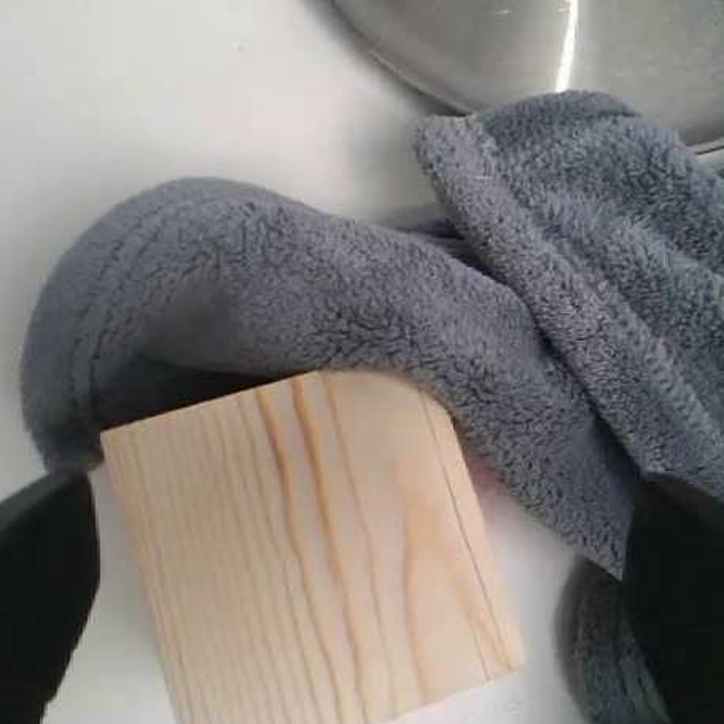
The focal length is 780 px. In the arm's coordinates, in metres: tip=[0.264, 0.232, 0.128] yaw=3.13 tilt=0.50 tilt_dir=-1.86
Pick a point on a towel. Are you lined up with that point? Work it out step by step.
Towel: pixel (618, 311)
Where the gripper would land: (313, 529)
Error right in the image ≈ 0.080 m
Error up in the image ≈ 0.056 m
Image right, in the arm's axes = (cos(yaw), sin(yaw)) = (cos(3.13), sin(3.13)) = (-1.000, 0.012)
Image up, in the arm's axes = (-sin(yaw), cos(yaw)) = (-0.012, -1.000)
Move = error right × image right + error up × image up = 0.080 × (-1.000, 0.012) + 0.056 × (-0.012, -1.000) = (-0.081, -0.055) m
New position = tip + move = (0.264, 0.232) + (-0.081, -0.055) = (0.183, 0.177) m
Distance to move = √((-0.081)² + (-0.055)²) = 0.098 m
Lined up (within 0.02 m)? 0.098 ≥ 0.02, so no
